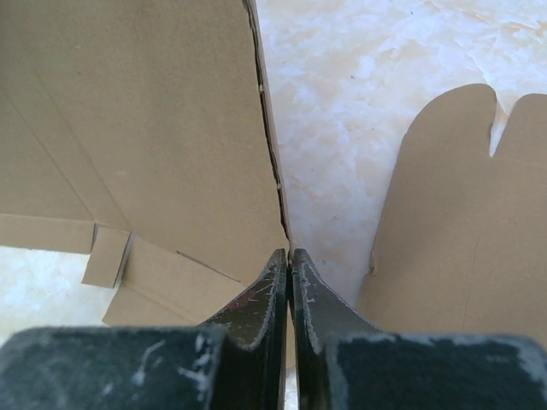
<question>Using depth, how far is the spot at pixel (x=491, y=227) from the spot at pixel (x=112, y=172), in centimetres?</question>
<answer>About 23.1 centimetres.</answer>
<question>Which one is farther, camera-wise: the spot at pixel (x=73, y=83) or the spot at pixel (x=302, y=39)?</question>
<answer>The spot at pixel (x=302, y=39).</answer>
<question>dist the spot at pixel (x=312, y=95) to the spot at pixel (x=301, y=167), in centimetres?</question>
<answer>About 7.0 centimetres.</answer>
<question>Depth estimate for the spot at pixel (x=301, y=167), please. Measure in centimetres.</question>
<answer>About 27.3 centimetres.</answer>
